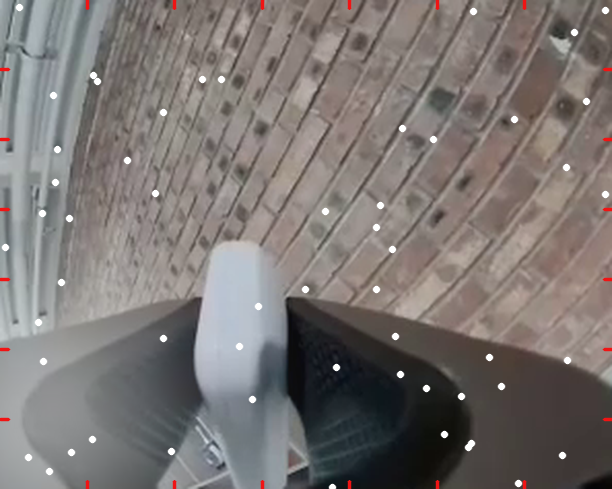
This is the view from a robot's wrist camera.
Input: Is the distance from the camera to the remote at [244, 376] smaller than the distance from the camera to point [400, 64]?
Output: yes
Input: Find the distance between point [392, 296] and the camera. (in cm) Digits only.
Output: 60.3
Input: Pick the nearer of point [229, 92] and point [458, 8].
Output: point [458, 8]
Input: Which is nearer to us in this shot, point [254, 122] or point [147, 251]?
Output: point [254, 122]
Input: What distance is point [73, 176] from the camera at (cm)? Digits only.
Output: 130.9
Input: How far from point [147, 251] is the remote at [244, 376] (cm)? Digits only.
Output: 106.0
